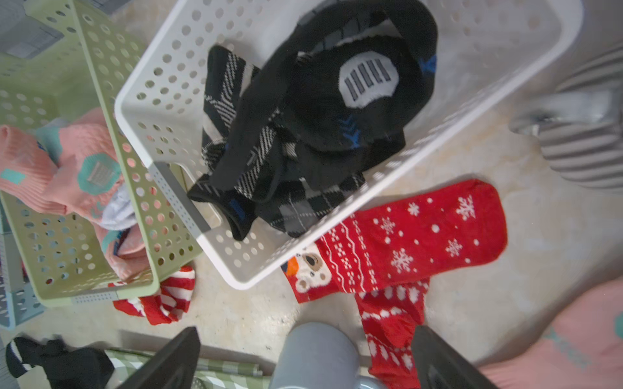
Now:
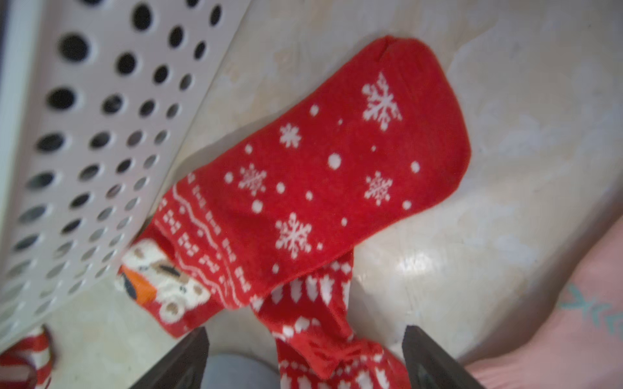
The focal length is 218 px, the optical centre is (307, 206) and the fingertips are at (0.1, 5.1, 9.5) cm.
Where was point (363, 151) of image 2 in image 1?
[450, 227]
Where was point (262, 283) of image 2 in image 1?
[382, 281]
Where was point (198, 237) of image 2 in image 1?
[347, 247]
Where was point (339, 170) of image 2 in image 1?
[436, 233]
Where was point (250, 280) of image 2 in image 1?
[376, 278]
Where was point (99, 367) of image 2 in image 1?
[220, 311]
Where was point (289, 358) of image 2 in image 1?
[372, 333]
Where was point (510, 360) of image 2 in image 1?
[509, 364]
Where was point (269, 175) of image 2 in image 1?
[396, 225]
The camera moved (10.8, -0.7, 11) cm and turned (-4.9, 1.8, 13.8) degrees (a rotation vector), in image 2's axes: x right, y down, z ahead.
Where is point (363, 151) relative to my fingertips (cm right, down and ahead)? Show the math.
Same point in image 1: (450, 227)
Lens distortion: small
Without the rotation = (450, 227) rotated by (4.9, -1.8, -13.8) degrees = (439, 175)
Shift in x = 439 - 363 = 76 px
Pixels from centre = 439 - 307 = 132 px
Depth = (focal length × move right - pixels from centre × move ahead) / shift = (218 × 10.8 - 132 × 11) / 76 = (2354.4 - 1452) / 76 = 902.4 / 76 = 11.9 cm
Right of the camera ≈ 3.0 cm
Down from the camera ≈ -2.8 cm
Offset = (right, down, depth) - fingertips = (3.0, -2.8, 11.9) - (0.1, 5.1, 9.5) = (2.9, -7.9, 2.4) cm
Between the fingers? no
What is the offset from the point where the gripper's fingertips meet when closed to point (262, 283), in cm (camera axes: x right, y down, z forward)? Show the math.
Same point in image 1: (382, 281)
Lens distortion: small
Without the rotation = (382, 281) rotated by (4.9, -1.8, -13.8) degrees = (386, 242)
Shift in x = 386 - 262 = 124 px
Pixels from centre = 386 - 307 = 79 px
Depth = (focal length × move right - pixels from centre × move ahead) / shift = (218 × 10.8 - 79 × 11) / 124 = (2354.4 - 869) / 124 = 1485.4 / 124 = 12.0 cm
Right of the camera ≈ -2.5 cm
Down from the camera ≈ 3.9 cm
Offset = (right, down, depth) - fingertips = (-2.5, 3.9, 12.0) - (0.1, 5.1, 9.5) = (-2.6, -1.2, 2.5) cm
Between the fingers? no
